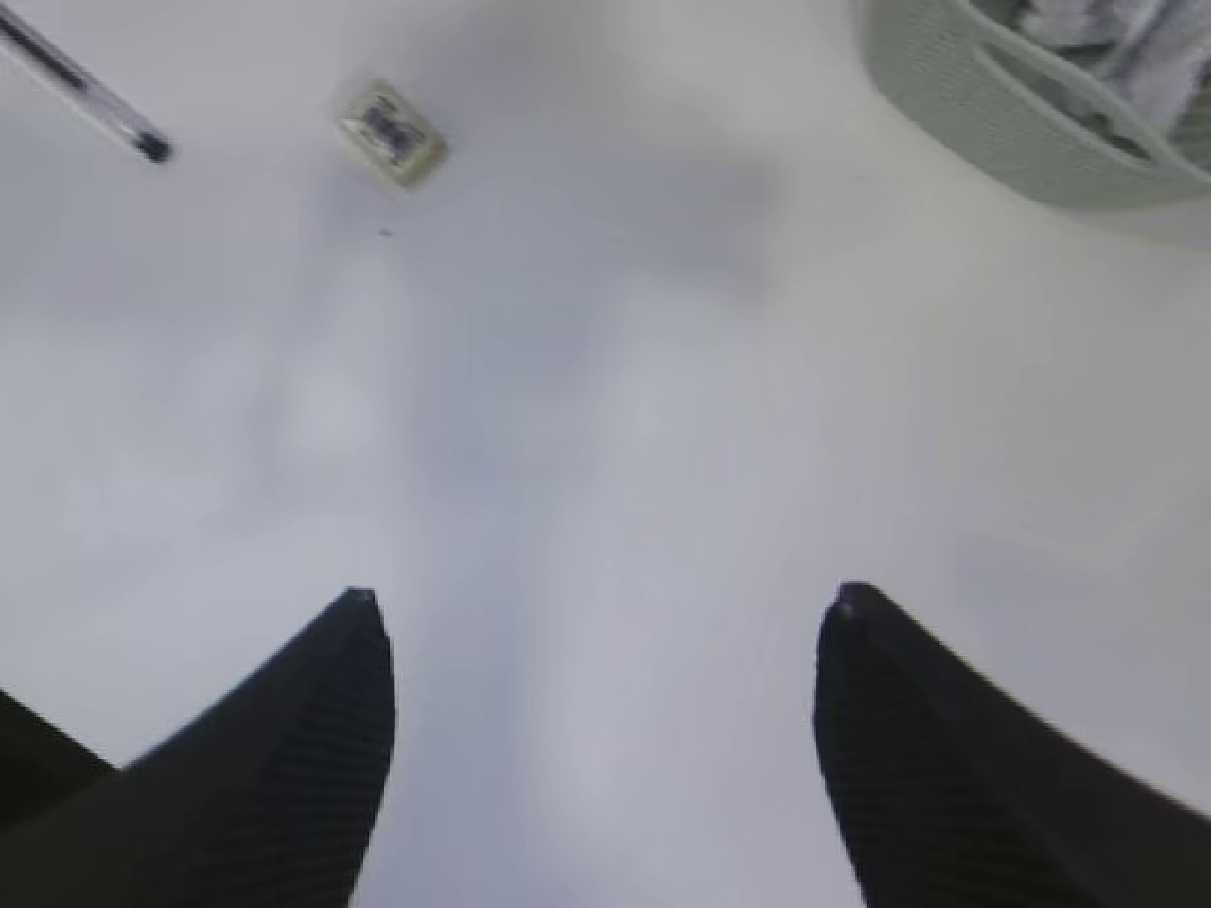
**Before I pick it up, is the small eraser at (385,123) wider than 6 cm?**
Nope

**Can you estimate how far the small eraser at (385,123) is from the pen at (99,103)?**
Around 10.5 cm.

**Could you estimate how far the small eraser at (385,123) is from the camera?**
The small eraser at (385,123) sits about 33.8 cm away.

